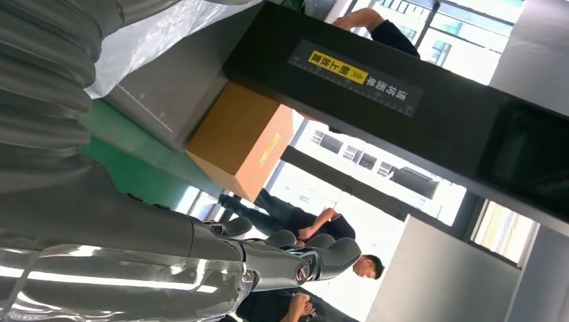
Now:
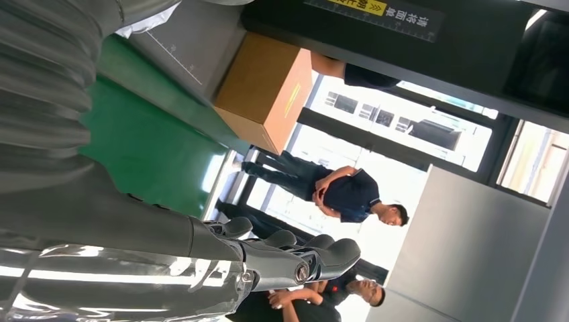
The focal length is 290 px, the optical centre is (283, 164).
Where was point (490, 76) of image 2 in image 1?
[464, 157]
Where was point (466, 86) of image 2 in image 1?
[440, 164]
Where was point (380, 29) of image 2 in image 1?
[360, 97]
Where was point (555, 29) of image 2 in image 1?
[524, 119]
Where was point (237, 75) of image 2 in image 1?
[213, 122]
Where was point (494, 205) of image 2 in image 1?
[467, 262]
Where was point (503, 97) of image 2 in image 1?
[475, 179]
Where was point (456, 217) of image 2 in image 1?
[430, 270]
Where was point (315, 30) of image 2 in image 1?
[296, 90]
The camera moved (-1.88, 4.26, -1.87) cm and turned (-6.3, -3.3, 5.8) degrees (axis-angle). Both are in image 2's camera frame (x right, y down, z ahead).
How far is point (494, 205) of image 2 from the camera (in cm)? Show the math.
In image 1: (467, 262)
Lens distortion: small
Corrected for the turn = (467, 262) rotated by (6.3, 3.3, -5.8) degrees = (493, 211)
Shift in y = 211 − 205 = 6 px, too small to triangulate
Depth ≈ 222.8 cm
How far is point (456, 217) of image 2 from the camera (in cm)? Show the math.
In image 1: (430, 270)
Lens distortion: small
Corrected for the turn = (430, 270) rotated by (6.3, 3.3, -5.8) degrees = (455, 222)
Shift in y = 222 − 217 = 5 px, too small to triangulate
Depth ≈ 224.3 cm
